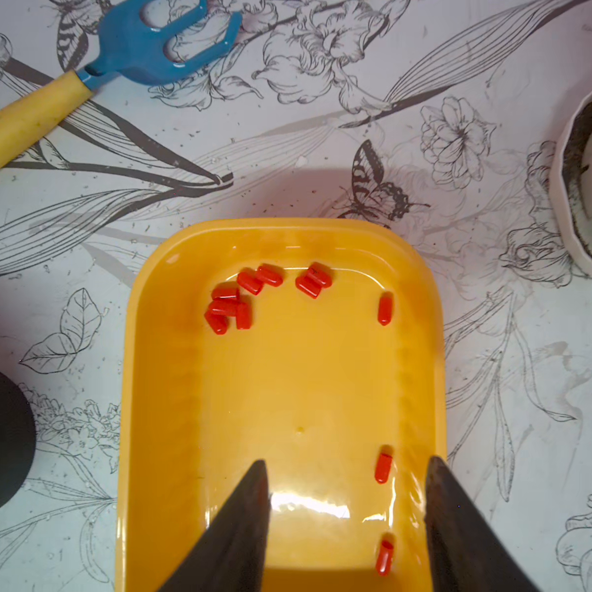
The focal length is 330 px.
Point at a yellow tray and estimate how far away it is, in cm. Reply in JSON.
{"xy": [303, 391], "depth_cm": 23.3}
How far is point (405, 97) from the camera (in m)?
0.249
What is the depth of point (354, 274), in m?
0.237
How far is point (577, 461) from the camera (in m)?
0.233
